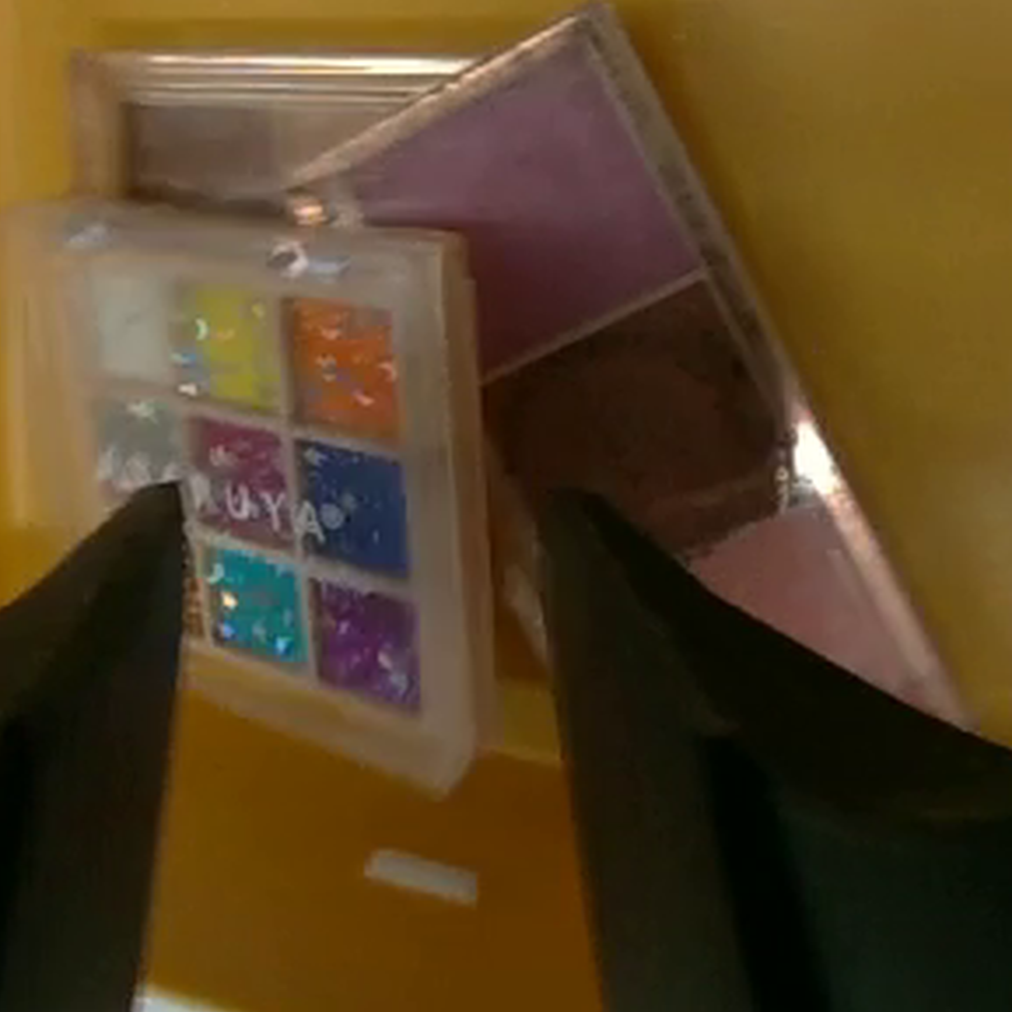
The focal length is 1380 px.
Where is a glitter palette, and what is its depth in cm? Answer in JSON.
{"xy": [274, 369], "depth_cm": 17.4}
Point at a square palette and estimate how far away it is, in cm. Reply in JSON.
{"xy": [639, 376], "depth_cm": 18.0}
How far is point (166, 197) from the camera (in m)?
0.206
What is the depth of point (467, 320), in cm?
17.0
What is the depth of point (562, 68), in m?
0.175
